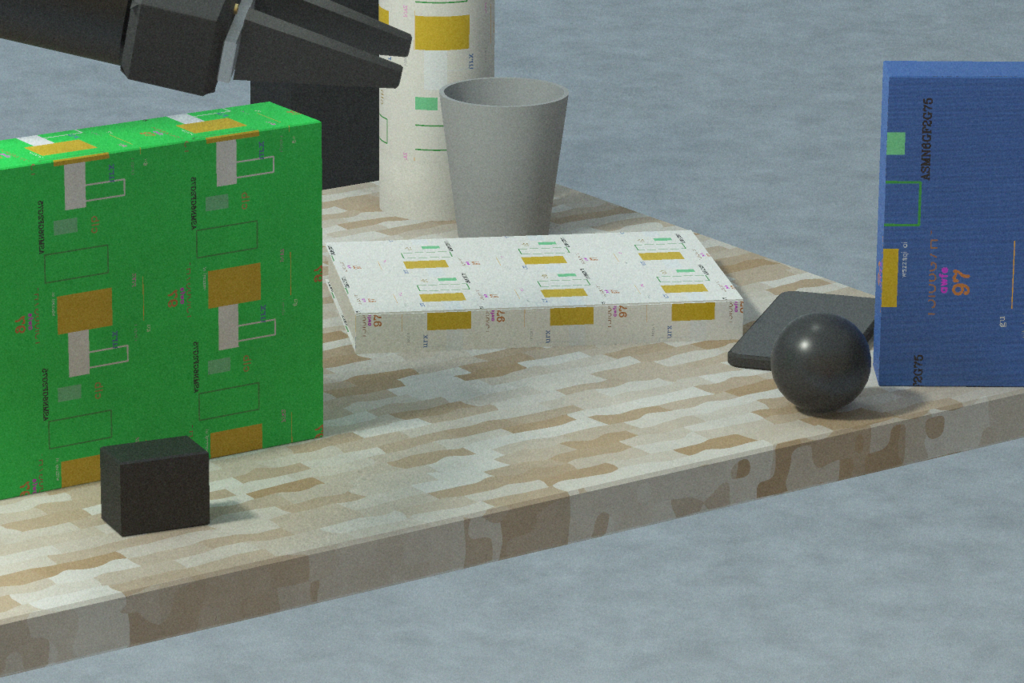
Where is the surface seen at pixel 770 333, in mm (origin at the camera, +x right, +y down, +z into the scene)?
(153, -5, 2493)

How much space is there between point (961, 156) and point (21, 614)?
64.0cm

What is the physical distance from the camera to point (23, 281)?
2.19 m

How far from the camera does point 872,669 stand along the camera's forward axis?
406.0 centimetres

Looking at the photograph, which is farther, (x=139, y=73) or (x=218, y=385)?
(x=218, y=385)

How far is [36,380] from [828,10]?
4823mm

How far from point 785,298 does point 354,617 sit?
1.68 m

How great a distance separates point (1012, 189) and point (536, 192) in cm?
40.9

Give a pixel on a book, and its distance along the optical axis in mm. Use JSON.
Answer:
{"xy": [530, 292], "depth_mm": 2515}

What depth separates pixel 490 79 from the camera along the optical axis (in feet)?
8.99

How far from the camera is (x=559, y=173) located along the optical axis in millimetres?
5889

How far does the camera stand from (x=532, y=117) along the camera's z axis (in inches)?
105.20

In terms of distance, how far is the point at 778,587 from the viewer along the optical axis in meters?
4.28

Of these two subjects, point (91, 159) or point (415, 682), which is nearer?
point (91, 159)

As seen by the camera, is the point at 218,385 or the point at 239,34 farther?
the point at 218,385

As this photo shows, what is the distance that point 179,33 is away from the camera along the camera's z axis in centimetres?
187.3

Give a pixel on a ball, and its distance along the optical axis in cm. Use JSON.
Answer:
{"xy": [821, 361], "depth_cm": 234.1}

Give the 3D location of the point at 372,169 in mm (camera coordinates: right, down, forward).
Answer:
(-159, -195, 4783)

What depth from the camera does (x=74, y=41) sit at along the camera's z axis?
74.72 inches
